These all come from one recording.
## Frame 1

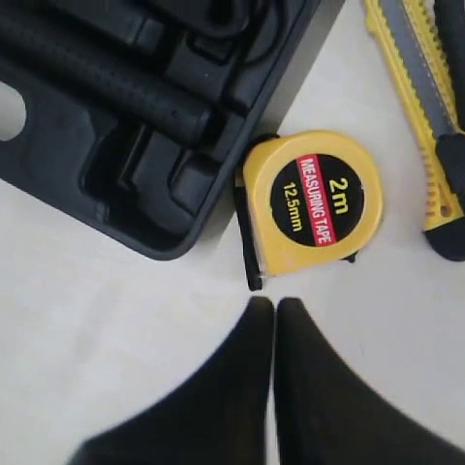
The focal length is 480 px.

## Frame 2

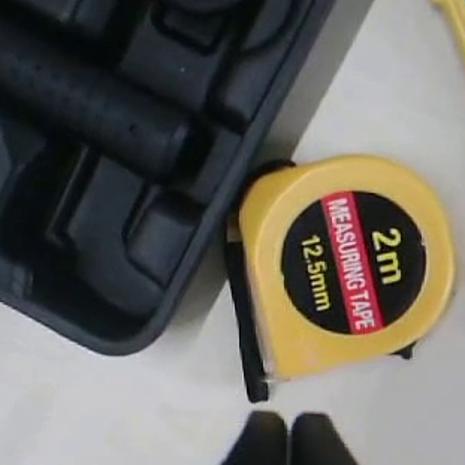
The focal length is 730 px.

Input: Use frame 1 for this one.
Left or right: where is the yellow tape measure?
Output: right
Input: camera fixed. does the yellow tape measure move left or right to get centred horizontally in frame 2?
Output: left
